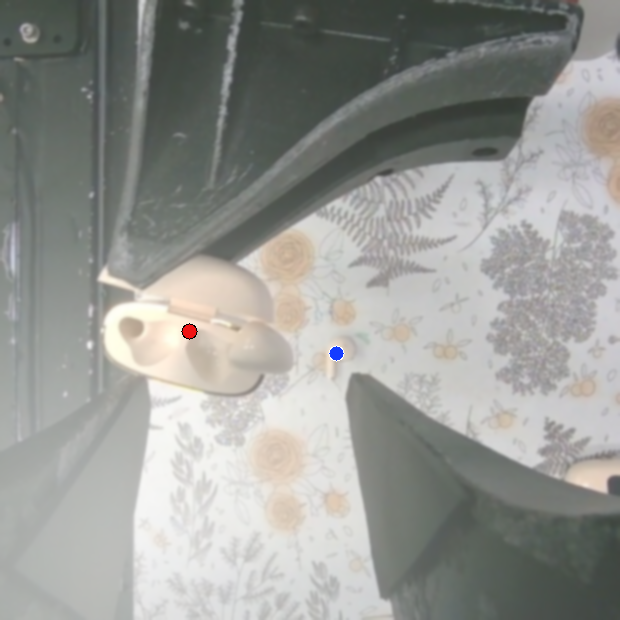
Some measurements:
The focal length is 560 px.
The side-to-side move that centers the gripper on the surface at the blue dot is 61 millimetres right.
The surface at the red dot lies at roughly 167 millimetres from the camera.
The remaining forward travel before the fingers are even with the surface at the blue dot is 152 millimetres.
